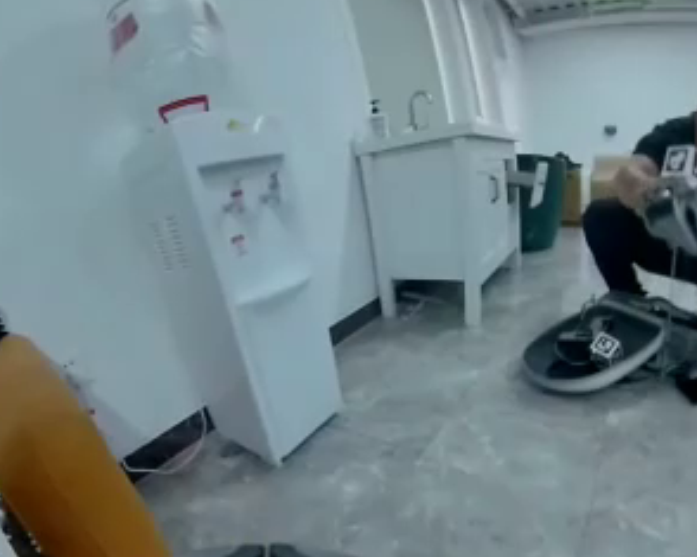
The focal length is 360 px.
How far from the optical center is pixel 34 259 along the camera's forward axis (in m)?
0.624

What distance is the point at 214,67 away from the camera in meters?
0.716

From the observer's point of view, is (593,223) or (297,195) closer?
(297,195)

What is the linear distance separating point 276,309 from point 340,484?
44.0 cm

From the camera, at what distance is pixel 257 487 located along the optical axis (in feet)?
2.452

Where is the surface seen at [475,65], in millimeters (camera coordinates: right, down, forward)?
(1234, -2034, 3315)

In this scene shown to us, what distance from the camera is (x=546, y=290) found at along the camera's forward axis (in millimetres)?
1844

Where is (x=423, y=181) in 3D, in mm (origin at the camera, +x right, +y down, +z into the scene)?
(302, -392, 1483)

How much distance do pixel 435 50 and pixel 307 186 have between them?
2.299m

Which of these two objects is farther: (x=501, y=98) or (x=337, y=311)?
(x=501, y=98)

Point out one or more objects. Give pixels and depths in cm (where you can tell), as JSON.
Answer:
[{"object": "white water dispenser", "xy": [245, 276]}, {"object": "cabinet", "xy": [446, 216], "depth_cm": 147.7}]

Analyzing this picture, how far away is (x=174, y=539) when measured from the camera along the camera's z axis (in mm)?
591

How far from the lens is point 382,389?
112.1 cm

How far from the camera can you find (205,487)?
0.754 metres

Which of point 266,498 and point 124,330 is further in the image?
point 124,330

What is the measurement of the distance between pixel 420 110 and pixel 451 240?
0.817m

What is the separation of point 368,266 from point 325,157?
1.717 feet

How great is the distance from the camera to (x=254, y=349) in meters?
0.753
